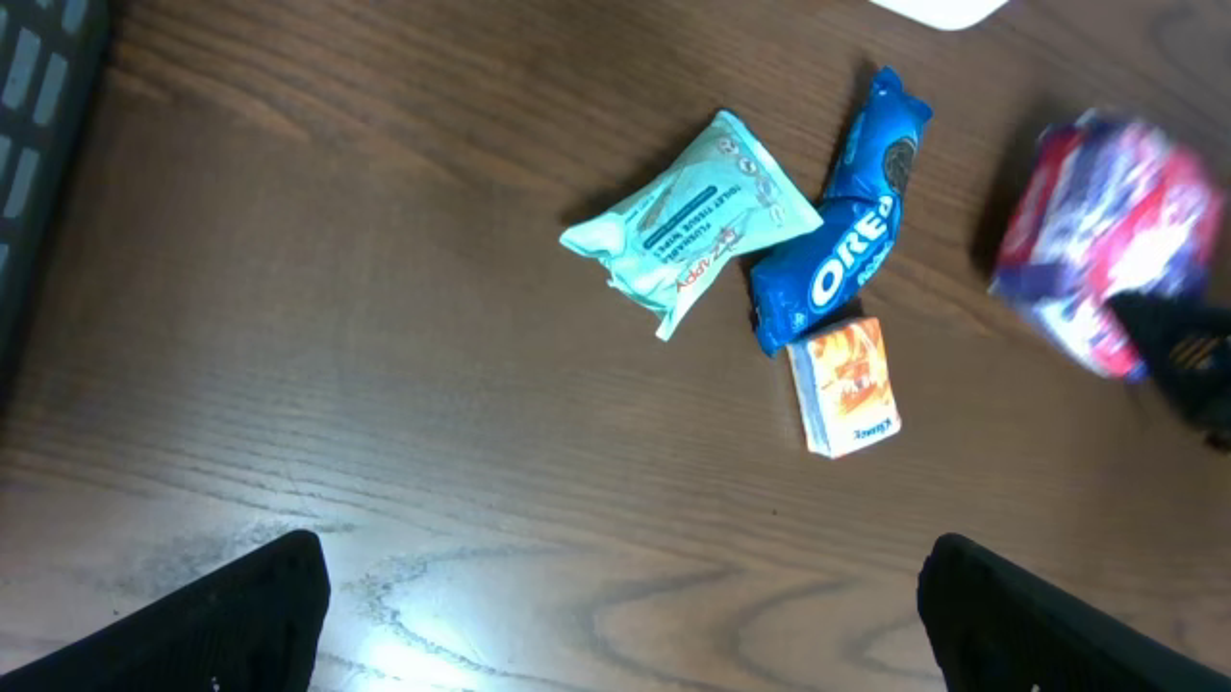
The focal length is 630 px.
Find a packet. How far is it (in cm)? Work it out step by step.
Pixel: (724, 204)
Edge pixels: (614, 288), (776, 162)
Size in the image = sqrt((776 - 614)^2 + (288 - 162)^2) = 205 px
Real size ≈ 11.4 cm
Depth = focal length * real size / size in the image = 630 * 11.4 / 205 = 35.0 cm
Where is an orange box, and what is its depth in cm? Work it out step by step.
Pixel: (839, 366)
Edge pixels: (831, 328), (857, 448)
Size in the image = sqrt((857 - 831)^2 + (448 - 328)^2) = 123 px
Real size ≈ 7.3 cm
Depth = focal length * real size / size in the image = 630 * 7.3 / 123 = 37.4 cm
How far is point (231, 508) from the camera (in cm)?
29.7
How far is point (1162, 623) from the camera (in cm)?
49.7
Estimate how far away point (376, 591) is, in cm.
31.9
